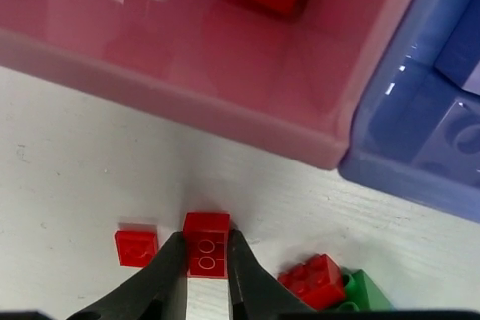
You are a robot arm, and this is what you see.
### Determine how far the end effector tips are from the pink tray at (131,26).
10.2 cm

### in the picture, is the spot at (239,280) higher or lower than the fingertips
lower

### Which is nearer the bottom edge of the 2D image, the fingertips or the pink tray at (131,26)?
the fingertips

